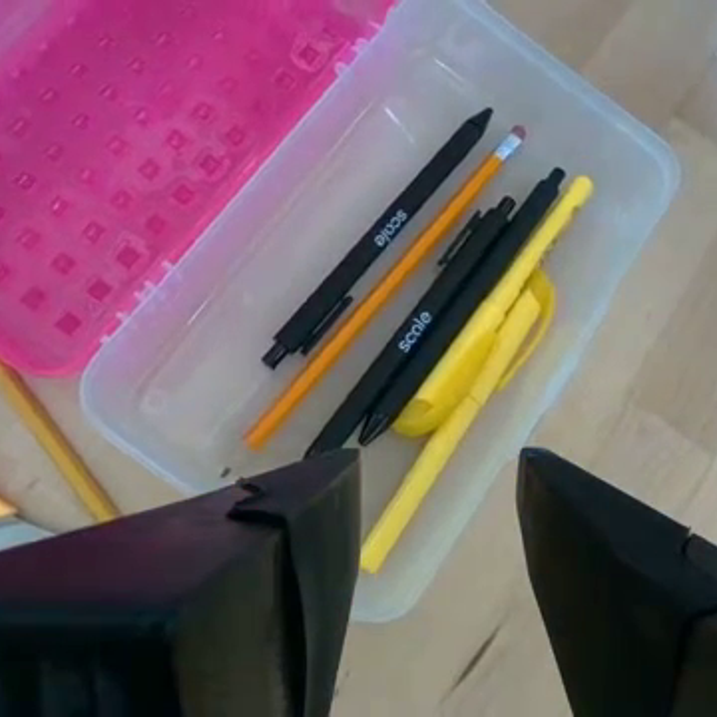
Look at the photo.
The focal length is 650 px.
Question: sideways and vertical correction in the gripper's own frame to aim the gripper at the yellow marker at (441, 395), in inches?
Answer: right: 0.8; down: 1.6

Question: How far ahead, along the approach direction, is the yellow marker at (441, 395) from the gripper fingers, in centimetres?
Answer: 13.4

